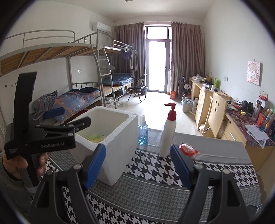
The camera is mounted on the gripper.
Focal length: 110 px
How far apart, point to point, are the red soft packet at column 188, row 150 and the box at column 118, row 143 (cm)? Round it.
26 centimetres.
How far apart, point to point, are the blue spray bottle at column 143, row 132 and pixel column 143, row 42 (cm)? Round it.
370 centimetres.
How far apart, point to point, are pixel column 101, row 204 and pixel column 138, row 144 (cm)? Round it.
27 centimetres.
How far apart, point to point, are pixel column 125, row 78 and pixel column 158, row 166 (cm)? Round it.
330 centimetres.
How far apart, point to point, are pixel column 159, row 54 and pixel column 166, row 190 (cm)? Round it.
388 centimetres.
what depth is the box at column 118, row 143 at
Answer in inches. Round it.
10 inches.
